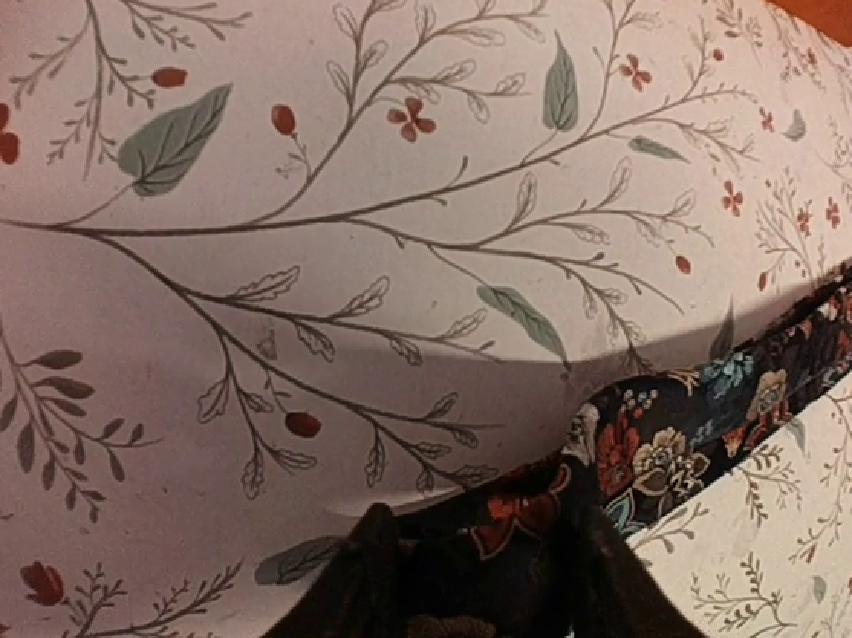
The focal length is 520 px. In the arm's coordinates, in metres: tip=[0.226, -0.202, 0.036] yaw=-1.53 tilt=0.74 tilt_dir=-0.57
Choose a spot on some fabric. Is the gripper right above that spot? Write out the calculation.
Fabric: at (661, 435)
Where the gripper would land: (486, 527)
Gap right in the image ≈ 0.063 m
Gap up in the image ≈ 0.008 m
Image right, in the arm's axes = (cos(yaw), sin(yaw)) = (cos(-1.53), sin(-1.53)) = (0.041, -0.999)
Image up, in the arm's axes = (-sin(yaw), cos(yaw)) = (0.999, 0.041)
Move = gap right × image right + gap up × image up = 0.063 × (0.041, -0.999) + 0.008 × (0.999, 0.041) = (0.011, -0.063) m
Goal = tip + move = (0.226, -0.202) + (0.011, -0.063) = (0.237, -0.265) m
Length of the move = √(0.011² + (-0.063)²) = 0.064 m
Lined up (within 0.02 m)? 0.064 ≥ 0.02, so no
